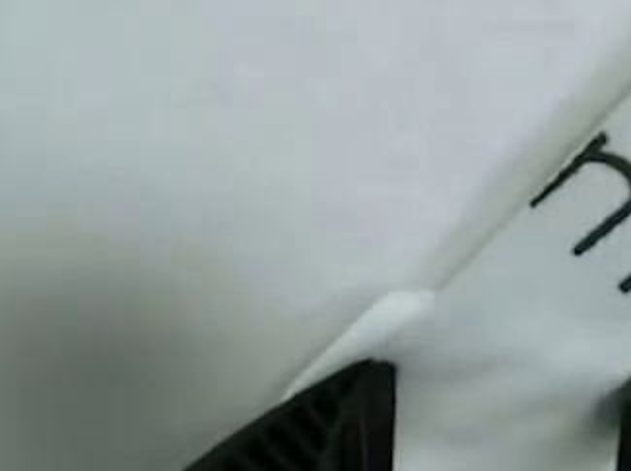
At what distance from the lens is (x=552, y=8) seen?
0.09 meters

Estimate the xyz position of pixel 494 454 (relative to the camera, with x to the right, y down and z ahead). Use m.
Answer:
(0.026, 0.032, 0.125)

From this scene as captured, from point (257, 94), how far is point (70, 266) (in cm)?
3.1

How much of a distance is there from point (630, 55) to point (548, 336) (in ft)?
0.13

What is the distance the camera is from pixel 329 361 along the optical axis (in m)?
0.12

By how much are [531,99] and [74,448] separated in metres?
0.07

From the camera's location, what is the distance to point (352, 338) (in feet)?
0.37

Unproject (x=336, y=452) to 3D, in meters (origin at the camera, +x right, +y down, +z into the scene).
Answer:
(0.003, 0.028, 0.112)

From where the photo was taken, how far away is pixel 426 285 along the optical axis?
0.359 feet

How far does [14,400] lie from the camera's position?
0.12 metres

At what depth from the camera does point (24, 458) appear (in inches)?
4.74

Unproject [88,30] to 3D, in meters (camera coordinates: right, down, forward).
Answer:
(-0.023, -0.021, 0.093)

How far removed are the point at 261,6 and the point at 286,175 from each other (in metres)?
0.02

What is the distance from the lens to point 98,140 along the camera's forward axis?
3.90 inches

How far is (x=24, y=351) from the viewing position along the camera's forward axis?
112 mm

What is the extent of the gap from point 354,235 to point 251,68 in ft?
0.08

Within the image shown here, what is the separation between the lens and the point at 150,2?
0.302ft

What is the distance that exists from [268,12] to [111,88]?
0.02 metres
